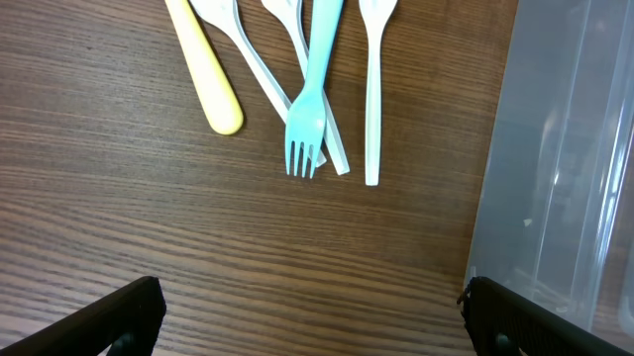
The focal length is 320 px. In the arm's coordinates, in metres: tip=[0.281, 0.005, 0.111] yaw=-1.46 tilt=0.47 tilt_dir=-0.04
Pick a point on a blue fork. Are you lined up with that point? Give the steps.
Blue fork: pixel (307, 112)
Going straight down, the gripper lands at: (301, 229)
Error right in the image ≈ 0.003 m
Error up in the image ≈ 0.077 m
Image right, in the arm's axes = (cos(yaw), sin(yaw)) = (cos(-1.46), sin(-1.46)) = (0.111, -0.994)
Image up, in the arm's axes = (-sin(yaw), cos(yaw)) = (0.994, 0.111)
Move = error right * image right + error up * image up = 0.003 * (0.111, -0.994) + 0.077 * (0.994, 0.111) = (0.077, 0.006) m
Goal = tip + move = (0.281, 0.005) + (0.077, 0.006) = (0.358, 0.011) m
Length of the move = sqrt(0.077^2 + 0.006^2) = 0.077 m
Lined up (within 0.02 m)? 0.077 >= 0.02, so no
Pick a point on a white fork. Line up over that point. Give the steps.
White fork: pixel (291, 18)
Going straight down, the gripper lands at: (301, 229)
Error right in the image ≈ -0.009 m
Error up in the image ≈ 0.139 m
Image right, in the arm's axes = (cos(yaw), sin(yaw)) = (cos(-1.46), sin(-1.46)) = (0.111, -0.994)
Image up, in the arm's axes = (-sin(yaw), cos(yaw)) = (0.994, 0.111)
Move = error right * image right + error up * image up = -0.009 * (0.111, -0.994) + 0.139 * (0.994, 0.111) = (0.137, 0.024) m
Goal = tip + move = (0.281, 0.005) + (0.137, 0.024) = (0.418, 0.029) m
Length of the move = sqrt(0.137^2 + 0.024^2) = 0.139 m
Lined up before the move (within 0.02 m)? 0.139 >= 0.02, so no
